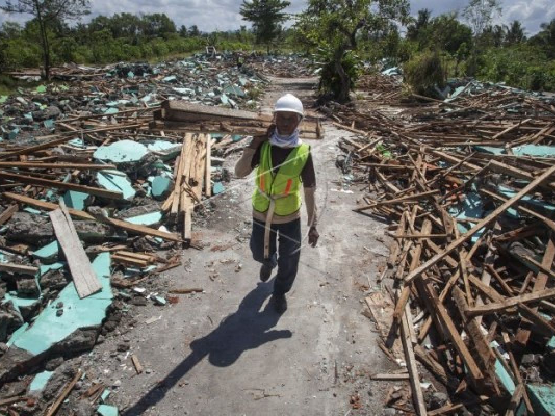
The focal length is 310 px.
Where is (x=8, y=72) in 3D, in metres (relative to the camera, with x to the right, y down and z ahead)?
(-17.14, -8.65, 19.28)

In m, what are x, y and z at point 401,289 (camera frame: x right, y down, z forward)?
(1.56, 1.04, 4.06)

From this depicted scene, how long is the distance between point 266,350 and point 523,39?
63.6m

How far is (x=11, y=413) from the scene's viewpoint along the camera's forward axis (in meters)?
2.50

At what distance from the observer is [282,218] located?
321 centimetres

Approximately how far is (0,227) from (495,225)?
22.8 feet

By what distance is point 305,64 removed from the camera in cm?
3416

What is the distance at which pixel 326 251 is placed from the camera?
16.2ft

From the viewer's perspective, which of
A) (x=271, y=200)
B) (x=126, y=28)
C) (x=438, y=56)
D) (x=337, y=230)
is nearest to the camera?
(x=271, y=200)

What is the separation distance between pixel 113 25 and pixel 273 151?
220 ft

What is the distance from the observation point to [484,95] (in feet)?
43.4

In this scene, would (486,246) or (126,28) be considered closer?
(486,246)

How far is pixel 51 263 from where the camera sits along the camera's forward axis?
153 inches

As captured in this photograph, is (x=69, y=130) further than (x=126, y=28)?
No

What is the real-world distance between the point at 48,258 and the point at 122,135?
15.4ft

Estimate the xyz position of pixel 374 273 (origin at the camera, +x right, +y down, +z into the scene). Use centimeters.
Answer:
(137, 93, 450)

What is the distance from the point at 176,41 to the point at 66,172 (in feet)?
152

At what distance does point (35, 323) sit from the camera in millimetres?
3114

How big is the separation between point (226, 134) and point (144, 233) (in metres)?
2.67

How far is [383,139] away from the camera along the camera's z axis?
9.25m

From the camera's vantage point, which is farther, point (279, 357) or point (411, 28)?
point (411, 28)

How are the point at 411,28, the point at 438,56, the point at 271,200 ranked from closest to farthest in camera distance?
the point at 271,200
the point at 438,56
the point at 411,28

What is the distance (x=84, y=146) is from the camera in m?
6.99
